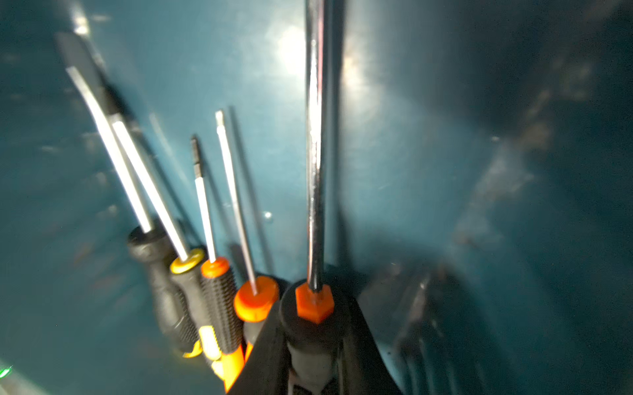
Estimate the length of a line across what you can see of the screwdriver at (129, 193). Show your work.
Real size: about 13.8 cm
Edges: (86, 82), (192, 356)
Size in the image = sqrt((192 - 86)^2 + (356 - 82)^2) = 294 px
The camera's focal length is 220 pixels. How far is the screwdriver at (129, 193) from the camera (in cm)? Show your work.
Distance = focal length * real size / size in the image = 220 * 13.8 / 294 = 10.3 cm
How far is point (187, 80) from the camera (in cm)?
7.3
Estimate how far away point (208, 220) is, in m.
0.10
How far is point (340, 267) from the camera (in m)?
0.09
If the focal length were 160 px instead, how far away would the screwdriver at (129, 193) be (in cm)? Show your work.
Distance = focal length * real size / size in the image = 160 * 13.8 / 294 = 7.5 cm
